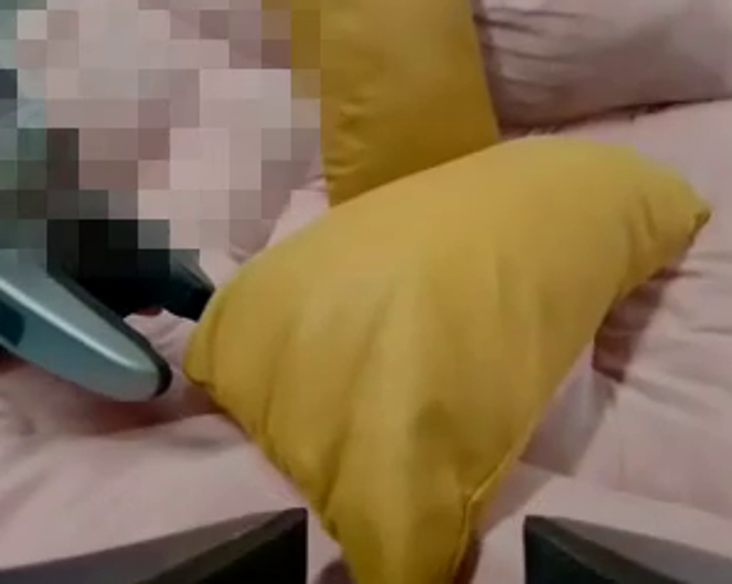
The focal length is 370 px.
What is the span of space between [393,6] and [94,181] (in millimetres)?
285

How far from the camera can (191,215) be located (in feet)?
1.12

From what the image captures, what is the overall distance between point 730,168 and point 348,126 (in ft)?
1.11

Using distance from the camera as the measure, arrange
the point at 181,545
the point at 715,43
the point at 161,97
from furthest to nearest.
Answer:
the point at 161,97
the point at 715,43
the point at 181,545

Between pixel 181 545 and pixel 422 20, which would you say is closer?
pixel 181 545

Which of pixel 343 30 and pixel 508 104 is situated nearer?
pixel 343 30

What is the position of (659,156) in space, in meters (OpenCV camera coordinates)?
(0.264, -0.135, 0.275)

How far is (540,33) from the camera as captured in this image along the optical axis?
287 millimetres

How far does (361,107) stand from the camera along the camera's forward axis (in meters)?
0.28

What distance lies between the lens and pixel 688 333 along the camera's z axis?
0.739 feet

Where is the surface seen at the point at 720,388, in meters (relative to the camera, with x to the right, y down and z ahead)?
(0.252, 0.062, 0.188)

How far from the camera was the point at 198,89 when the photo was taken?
371mm

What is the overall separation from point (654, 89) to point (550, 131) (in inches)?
4.43

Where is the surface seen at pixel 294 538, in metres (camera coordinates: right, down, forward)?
(-0.019, 0.060, 0.080)

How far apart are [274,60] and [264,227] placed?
0.20 metres

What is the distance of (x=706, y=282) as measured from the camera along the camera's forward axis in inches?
9.14

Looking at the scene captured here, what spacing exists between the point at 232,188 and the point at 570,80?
342 mm

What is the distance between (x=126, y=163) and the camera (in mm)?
324

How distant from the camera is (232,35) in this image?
384mm

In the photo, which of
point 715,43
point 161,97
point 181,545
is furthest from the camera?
point 161,97

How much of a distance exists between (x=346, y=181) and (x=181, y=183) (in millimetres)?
166

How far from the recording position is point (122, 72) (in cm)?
31.1

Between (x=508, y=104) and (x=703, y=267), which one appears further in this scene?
(x=508, y=104)
